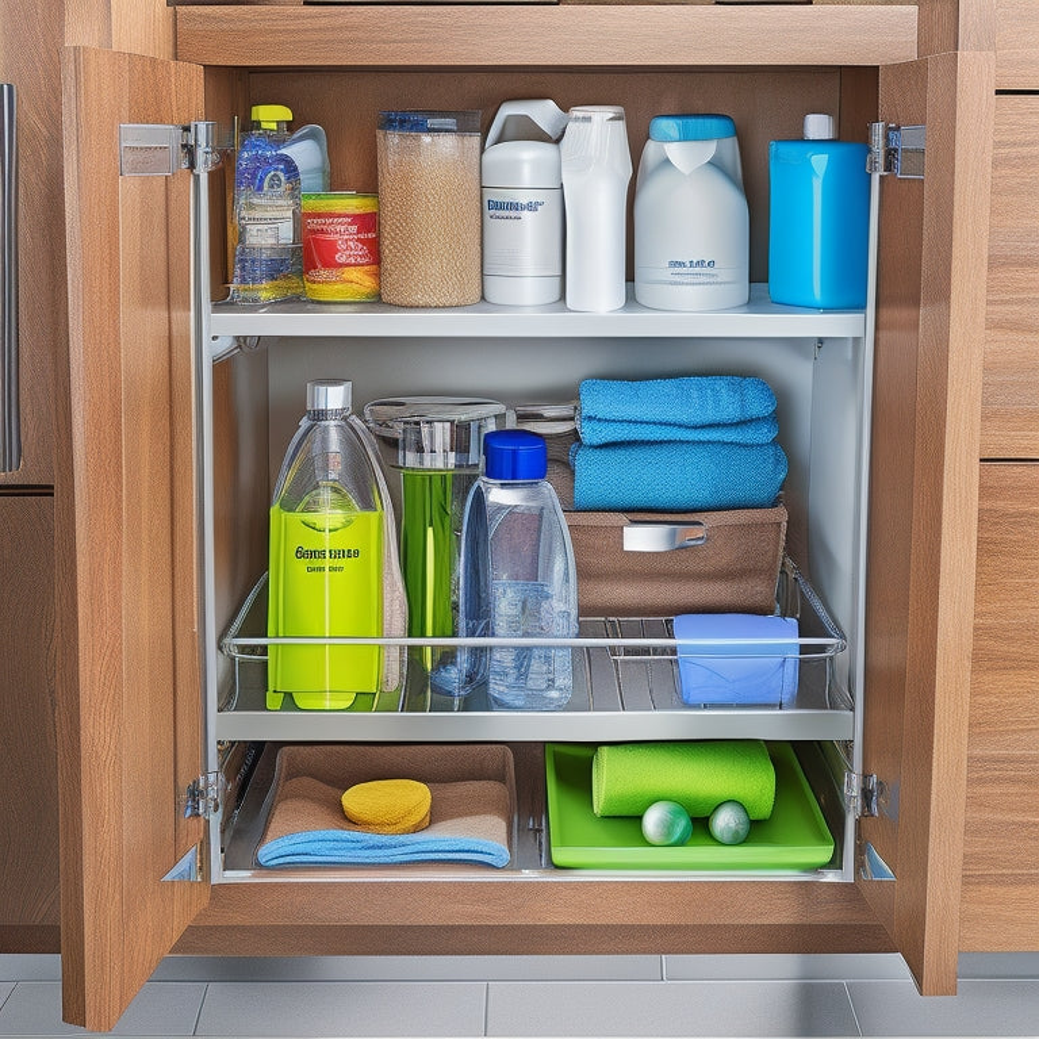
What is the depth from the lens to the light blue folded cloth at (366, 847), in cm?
119.9
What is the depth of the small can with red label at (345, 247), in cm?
120.9
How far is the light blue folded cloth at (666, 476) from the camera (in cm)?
131.2
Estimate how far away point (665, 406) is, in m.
1.314
